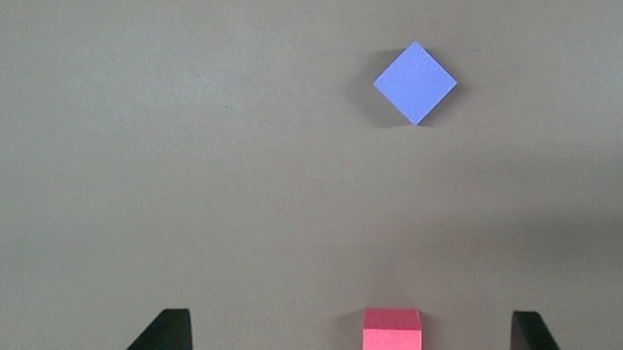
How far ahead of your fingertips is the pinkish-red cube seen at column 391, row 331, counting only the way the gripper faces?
37.6cm
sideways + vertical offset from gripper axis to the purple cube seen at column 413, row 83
3.8cm to the right, 8.3cm up
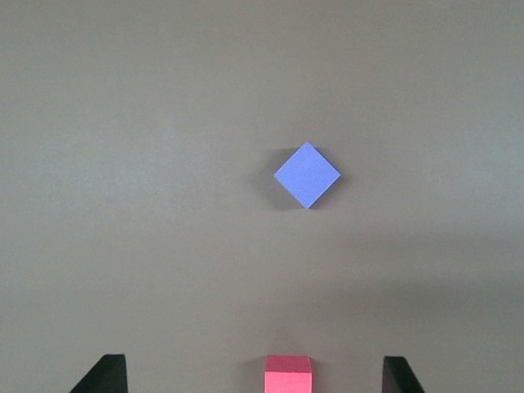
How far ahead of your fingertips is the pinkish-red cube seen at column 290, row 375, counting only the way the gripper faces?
37.6cm
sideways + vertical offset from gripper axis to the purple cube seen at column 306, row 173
4.1cm to the right, 8.3cm up
